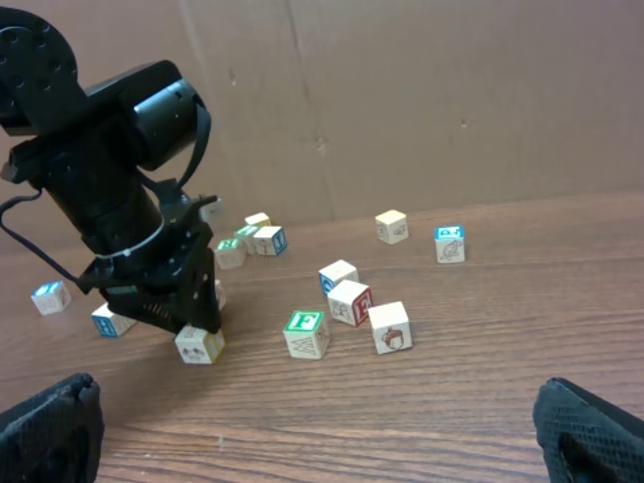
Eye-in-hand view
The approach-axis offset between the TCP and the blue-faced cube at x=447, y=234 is 0.367 metres.
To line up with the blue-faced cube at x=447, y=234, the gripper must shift right.
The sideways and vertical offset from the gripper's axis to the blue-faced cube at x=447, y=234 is 0.128 metres right and 0.122 metres down.
